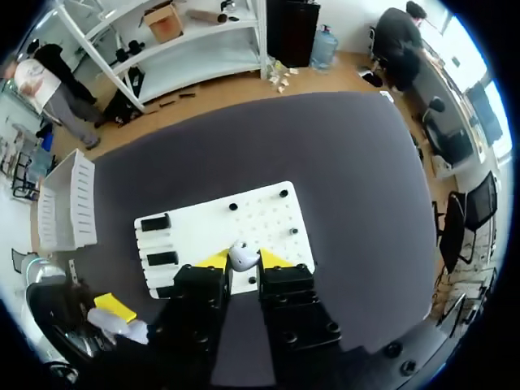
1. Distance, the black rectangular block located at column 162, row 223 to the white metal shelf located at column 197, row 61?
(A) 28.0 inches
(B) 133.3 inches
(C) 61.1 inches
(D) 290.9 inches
(C) 61.1 inches
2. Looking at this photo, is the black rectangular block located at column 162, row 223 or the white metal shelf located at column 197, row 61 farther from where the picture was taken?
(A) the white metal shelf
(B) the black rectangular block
(A) the white metal shelf
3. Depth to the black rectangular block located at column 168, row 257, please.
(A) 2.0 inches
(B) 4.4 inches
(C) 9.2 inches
(C) 9.2 inches
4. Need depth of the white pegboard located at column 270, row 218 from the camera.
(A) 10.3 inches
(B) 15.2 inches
(A) 10.3 inches
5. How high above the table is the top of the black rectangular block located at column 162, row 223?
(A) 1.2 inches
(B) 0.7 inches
(A) 1.2 inches
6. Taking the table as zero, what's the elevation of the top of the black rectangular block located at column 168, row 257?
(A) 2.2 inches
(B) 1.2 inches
(B) 1.2 inches
